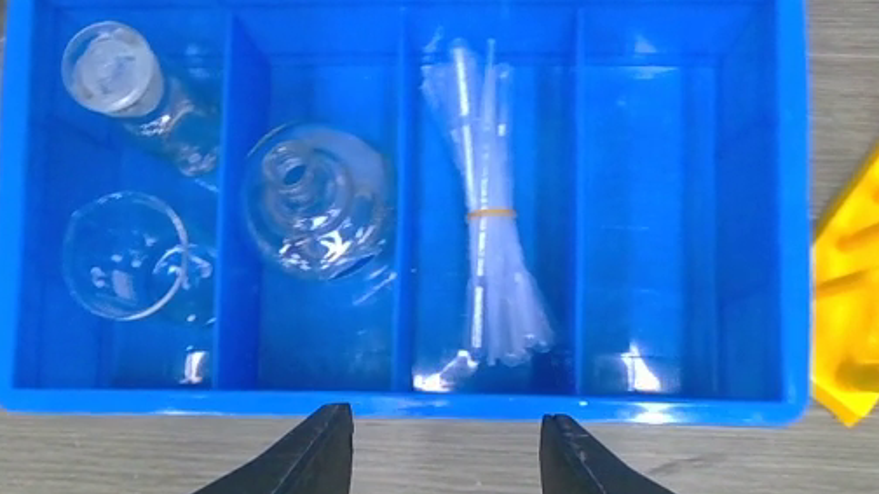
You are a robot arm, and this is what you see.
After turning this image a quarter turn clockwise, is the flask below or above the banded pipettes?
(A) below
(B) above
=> (B)
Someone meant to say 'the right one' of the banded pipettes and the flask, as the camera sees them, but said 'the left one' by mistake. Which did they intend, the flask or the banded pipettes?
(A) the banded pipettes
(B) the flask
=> (A)
